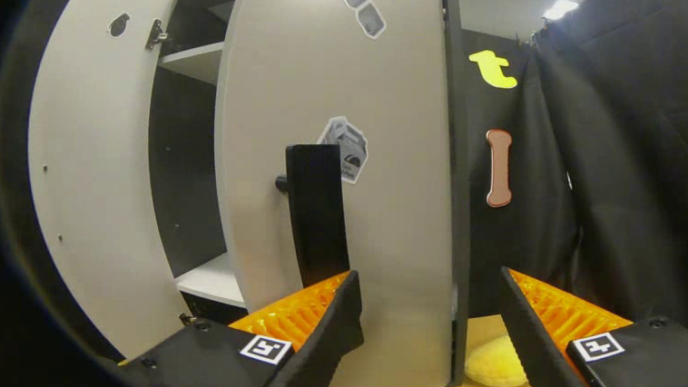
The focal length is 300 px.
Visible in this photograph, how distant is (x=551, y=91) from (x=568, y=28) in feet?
1.148

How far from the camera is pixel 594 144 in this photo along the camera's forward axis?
741mm

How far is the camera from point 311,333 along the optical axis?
10.1 centimetres

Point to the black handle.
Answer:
(317, 208)

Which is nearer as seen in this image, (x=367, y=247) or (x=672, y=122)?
(x=367, y=247)

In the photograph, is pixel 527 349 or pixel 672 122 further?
pixel 672 122

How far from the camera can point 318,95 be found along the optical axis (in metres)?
0.287

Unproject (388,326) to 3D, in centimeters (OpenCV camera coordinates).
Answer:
(4.5, 20.2, 34.6)

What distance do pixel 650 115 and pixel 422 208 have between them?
0.862 metres

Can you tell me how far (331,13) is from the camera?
27.0 cm

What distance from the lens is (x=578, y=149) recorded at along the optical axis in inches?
32.26

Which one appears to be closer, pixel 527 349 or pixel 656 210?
pixel 527 349

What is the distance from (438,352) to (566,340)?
36.0cm

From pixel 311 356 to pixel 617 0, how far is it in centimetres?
125.7

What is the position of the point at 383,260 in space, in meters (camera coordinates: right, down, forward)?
(0.042, 0.089, 0.326)

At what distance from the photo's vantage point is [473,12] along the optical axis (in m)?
1.085

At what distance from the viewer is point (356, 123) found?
0.964 feet

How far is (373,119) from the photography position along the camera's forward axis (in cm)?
29.3
